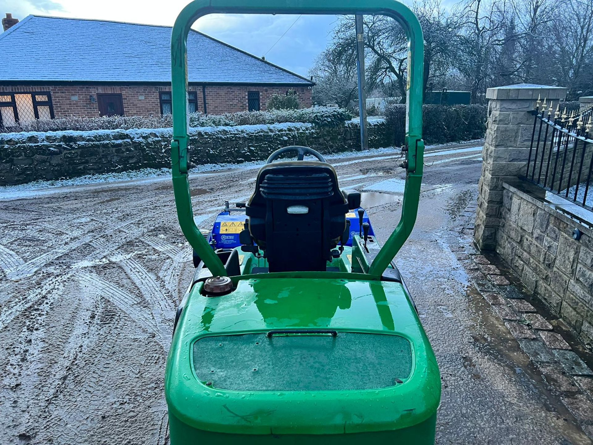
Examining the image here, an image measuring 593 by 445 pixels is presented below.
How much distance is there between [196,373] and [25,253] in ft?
18.6

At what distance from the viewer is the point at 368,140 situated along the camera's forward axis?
17141 mm

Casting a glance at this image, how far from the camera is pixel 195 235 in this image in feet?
7.66

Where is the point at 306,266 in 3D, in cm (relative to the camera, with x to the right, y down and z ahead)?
(6, 27, 270)

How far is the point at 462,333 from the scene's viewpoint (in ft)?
13.3

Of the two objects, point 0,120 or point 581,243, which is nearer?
point 581,243

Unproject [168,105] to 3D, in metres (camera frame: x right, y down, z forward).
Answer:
(-5.93, -5.42, 20.50)

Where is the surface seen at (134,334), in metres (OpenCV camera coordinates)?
(-1.48, 1.02, 4.05)

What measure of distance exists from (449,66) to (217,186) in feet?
55.9

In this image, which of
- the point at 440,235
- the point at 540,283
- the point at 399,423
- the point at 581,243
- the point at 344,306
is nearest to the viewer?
the point at 399,423

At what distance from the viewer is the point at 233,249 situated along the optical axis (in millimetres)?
2920

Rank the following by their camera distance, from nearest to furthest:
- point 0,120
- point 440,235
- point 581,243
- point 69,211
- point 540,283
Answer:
point 581,243 < point 540,283 < point 440,235 < point 69,211 < point 0,120

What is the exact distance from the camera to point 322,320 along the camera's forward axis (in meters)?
1.79

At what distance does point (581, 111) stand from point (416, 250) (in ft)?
15.2

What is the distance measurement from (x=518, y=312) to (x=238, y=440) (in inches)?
146

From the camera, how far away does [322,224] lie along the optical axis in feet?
8.52

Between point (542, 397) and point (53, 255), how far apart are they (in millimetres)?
5879

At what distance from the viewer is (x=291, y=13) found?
2.36 m

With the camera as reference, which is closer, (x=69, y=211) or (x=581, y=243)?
(x=581, y=243)

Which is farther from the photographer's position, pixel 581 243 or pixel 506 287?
pixel 506 287

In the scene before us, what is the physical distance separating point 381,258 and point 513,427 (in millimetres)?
1573

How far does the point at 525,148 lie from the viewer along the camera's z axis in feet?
18.0

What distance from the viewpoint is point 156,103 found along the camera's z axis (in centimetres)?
2000
